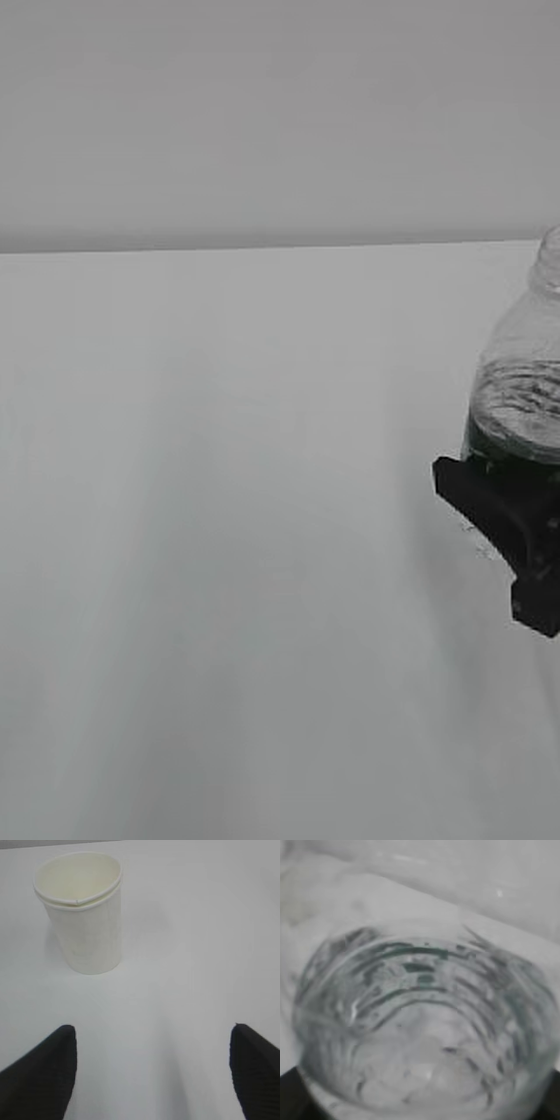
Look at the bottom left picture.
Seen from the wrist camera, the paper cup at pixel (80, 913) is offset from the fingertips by 50 mm to the left.
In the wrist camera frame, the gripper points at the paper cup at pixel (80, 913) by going up.
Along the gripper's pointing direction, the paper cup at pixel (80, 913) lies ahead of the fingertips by 101 mm.
